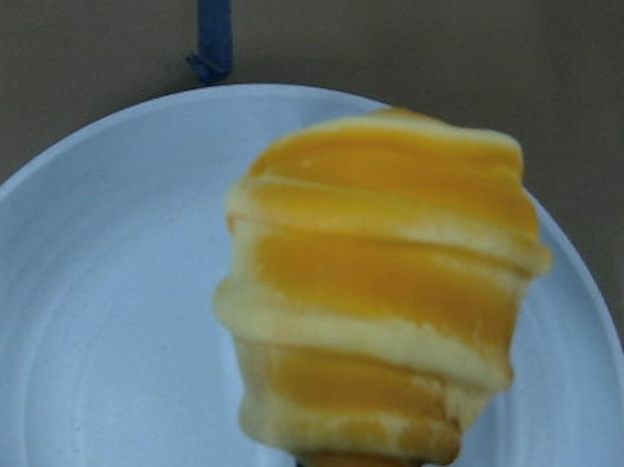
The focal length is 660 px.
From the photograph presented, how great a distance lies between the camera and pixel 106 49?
194mm

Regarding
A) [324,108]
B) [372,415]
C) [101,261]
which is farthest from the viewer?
[101,261]

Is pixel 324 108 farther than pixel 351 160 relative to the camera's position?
Yes

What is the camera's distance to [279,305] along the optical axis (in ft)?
0.404

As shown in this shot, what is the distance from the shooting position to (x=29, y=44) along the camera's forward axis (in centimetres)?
19.3

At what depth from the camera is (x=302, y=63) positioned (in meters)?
0.196

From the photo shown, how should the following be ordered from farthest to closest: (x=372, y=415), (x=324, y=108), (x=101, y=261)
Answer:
(x=101, y=261) > (x=324, y=108) > (x=372, y=415)

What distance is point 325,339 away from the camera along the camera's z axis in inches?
4.77

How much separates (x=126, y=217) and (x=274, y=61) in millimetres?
63

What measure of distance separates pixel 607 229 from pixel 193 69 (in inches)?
5.32

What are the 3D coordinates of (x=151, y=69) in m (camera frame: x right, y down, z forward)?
(-0.048, -0.049, 0.195)

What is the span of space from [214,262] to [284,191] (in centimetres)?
7.5

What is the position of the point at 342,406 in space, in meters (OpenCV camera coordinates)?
(0.005, 0.031, 0.120)

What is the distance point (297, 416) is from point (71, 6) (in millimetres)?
141

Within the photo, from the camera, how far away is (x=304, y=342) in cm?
12.1

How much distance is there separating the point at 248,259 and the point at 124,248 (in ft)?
0.256

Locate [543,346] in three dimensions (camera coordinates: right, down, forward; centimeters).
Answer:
(6.9, 3.4, 20.0)

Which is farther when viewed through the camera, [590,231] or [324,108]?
[590,231]

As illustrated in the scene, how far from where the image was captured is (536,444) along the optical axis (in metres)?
0.204

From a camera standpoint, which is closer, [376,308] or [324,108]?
[376,308]

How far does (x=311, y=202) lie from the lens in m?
0.126

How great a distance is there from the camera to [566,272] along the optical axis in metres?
0.191
